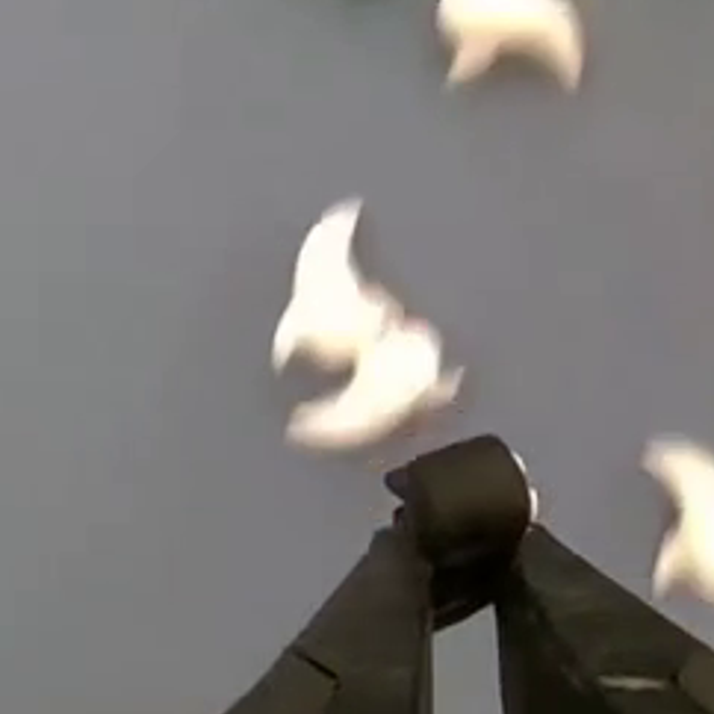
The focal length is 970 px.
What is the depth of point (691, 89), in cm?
19.8
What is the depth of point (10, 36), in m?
0.203
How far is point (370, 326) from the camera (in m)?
0.196
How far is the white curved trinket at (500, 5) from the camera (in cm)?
19.8
